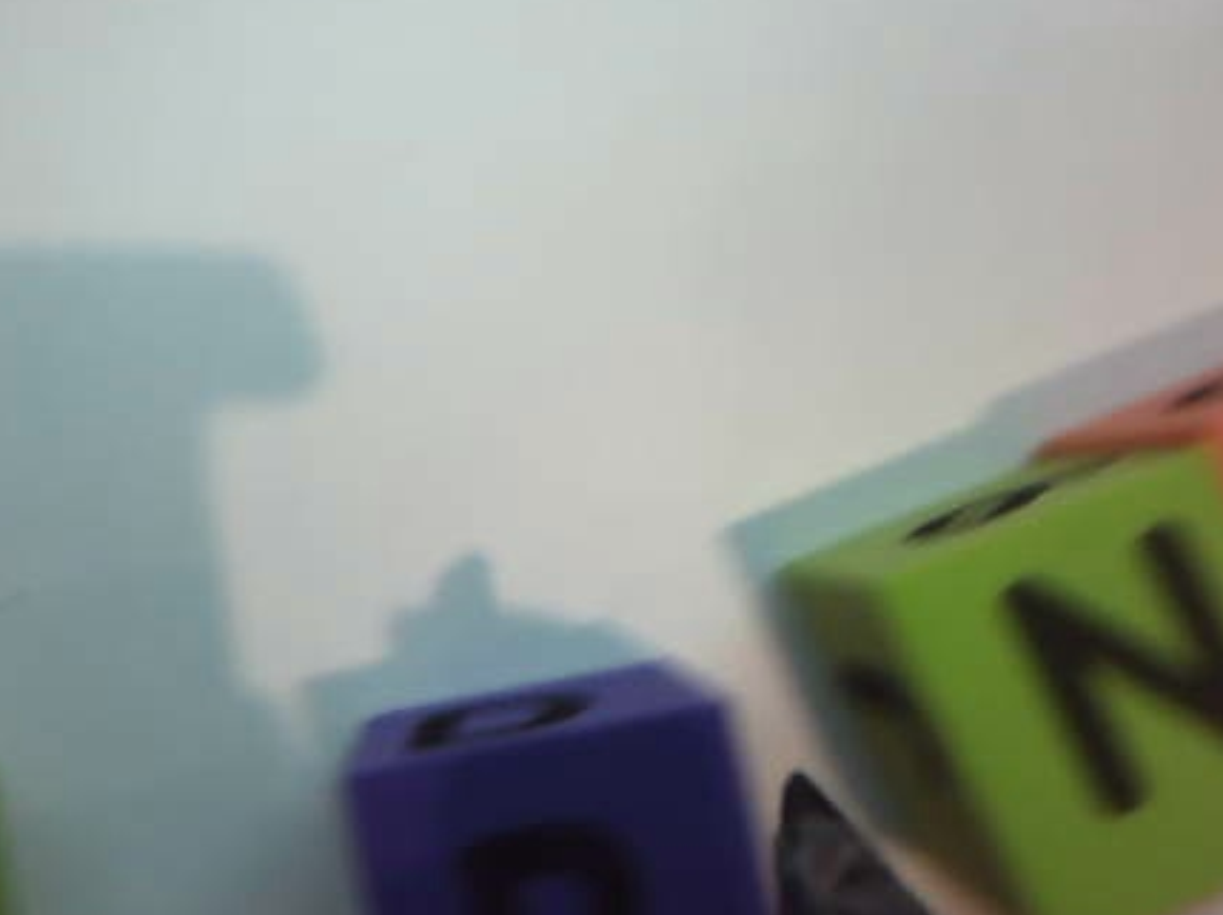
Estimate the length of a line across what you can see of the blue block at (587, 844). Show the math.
Actual size ≈ 4.7 cm
Edge pixels: (363, 885), (744, 816)
Size in the image = sqrt((744 - 363)^2 + (885 - 816)^2) = 387 px
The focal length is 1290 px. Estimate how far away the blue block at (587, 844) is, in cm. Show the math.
Distance from the camera = focal length * actual size / size in the image = 1290 * 4.7 / 387 = 15.7 cm
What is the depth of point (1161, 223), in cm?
22.7
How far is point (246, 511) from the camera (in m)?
0.21
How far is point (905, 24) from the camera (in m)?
0.23
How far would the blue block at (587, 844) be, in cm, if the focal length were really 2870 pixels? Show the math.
Distance from the camera = focal length * actual size / size in the image = 2870 * 4.7 / 387 = 34.9 cm
